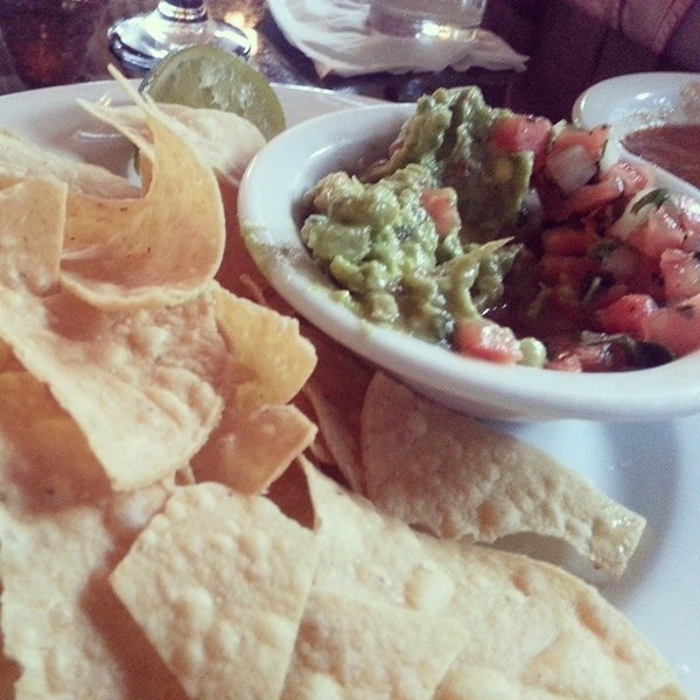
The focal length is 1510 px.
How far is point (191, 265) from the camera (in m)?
0.357
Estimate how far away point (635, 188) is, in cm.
41.7
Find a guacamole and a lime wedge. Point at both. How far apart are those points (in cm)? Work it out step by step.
Guacamole: pixel (425, 223), depth ≈ 38.3 cm
Lime wedge: pixel (216, 86), depth ≈ 45.1 cm
Offset across the image ≈ 7.5 cm
Depth offset = 45.1 − 38.3 = 6.8 cm
Distance = √(offset across the image² + depth offset²) = √(7.5² + 6.8²) = 10.1 cm
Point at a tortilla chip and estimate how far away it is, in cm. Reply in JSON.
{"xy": [483, 481], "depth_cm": 35.9}
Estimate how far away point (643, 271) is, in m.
0.398
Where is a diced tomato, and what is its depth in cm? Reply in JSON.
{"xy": [585, 359], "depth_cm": 37.0}
